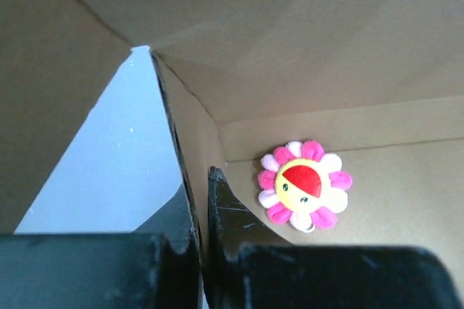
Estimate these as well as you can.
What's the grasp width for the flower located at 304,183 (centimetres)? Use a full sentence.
The real-world width of the flower located at 304,183 is close to 6.6 cm.
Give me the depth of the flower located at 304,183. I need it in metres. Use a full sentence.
In camera coordinates, the flower located at 304,183 has a depth of 0.244 m.
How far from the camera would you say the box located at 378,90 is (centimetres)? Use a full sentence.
Relative to the camera, the box located at 378,90 sits at a depth of 21.3 cm.
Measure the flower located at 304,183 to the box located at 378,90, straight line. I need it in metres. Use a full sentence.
The Euclidean distance from the flower located at 304,183 to the box located at 378,90 measures 0.081 m.
